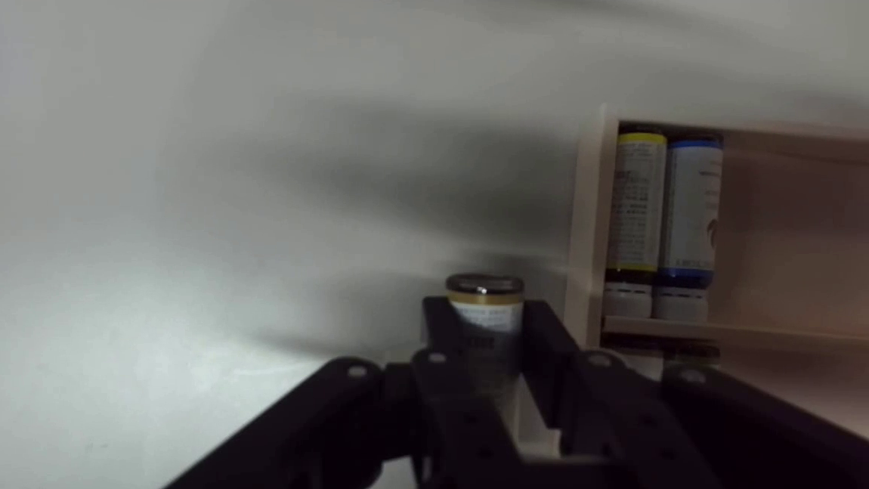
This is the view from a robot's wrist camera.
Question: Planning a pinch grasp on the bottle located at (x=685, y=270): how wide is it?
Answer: approximately 21 mm

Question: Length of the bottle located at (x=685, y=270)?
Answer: approximately 75 mm

